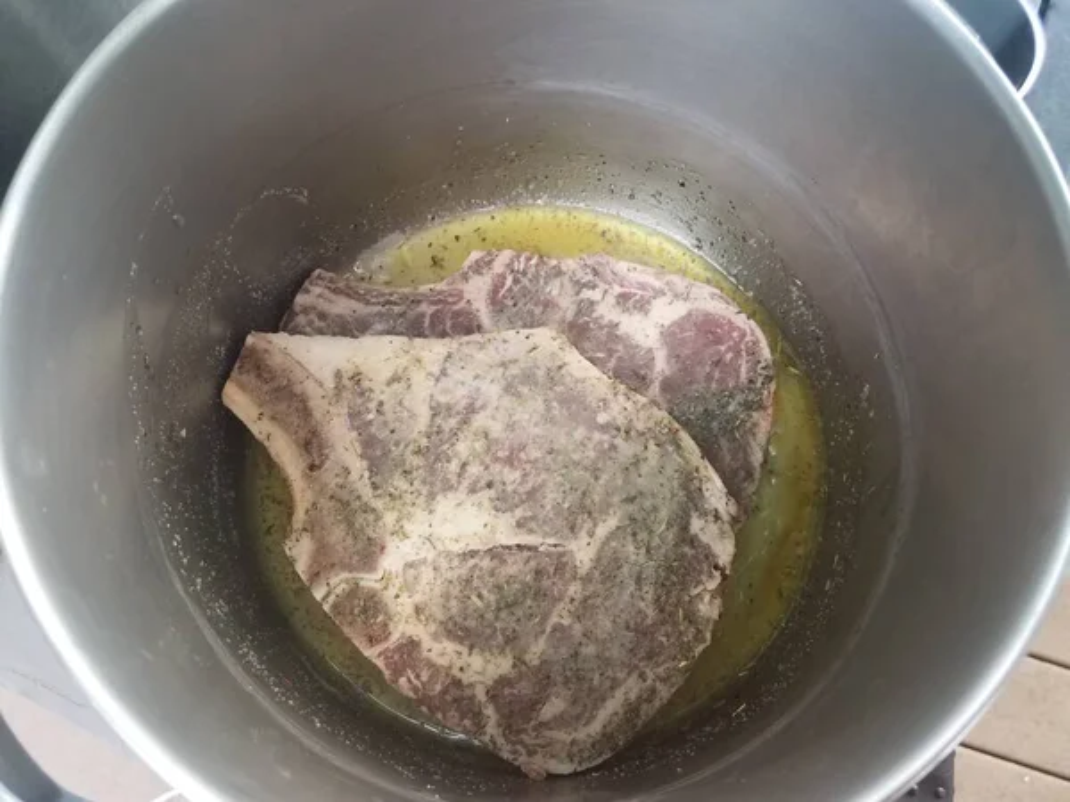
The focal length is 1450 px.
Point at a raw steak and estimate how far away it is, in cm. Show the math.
Location: (494, 530)
Opposite edges: (248, 337), (683, 676)
Span in pixels = sqrt((683 - 248)**2 + (676 - 337)**2) = 551 px
Physical span ~ 22.5 cm
Distance from the camera = focal length * physical span / span in pixels = 1450 * 22.5 / 551 = 59.2 cm
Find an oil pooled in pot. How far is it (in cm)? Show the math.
Location: (758, 539)
Opposite edges: (250, 448), (823, 480)
Span in pixels = sqrt((823 - 250)**2 + (480 - 448)**2) = 574 px
Physical span ~ 26.2 cm
Distance from the camera = focal length * physical span / span in pixels = 1450 * 26.2 / 574 = 66.2 cm
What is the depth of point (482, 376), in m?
0.609
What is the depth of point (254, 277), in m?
0.641
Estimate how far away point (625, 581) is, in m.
0.585
